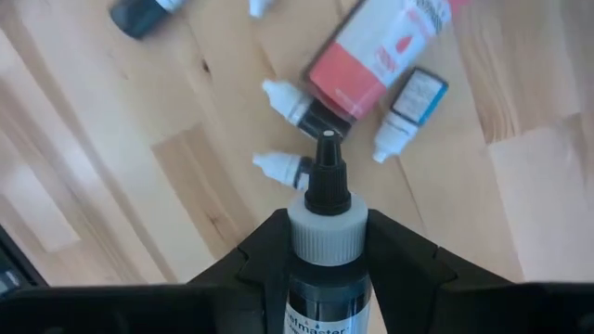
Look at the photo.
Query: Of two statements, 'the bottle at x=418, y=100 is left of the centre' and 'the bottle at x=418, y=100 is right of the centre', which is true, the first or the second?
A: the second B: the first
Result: A
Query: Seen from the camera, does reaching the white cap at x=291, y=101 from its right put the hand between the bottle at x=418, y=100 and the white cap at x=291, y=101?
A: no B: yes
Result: B
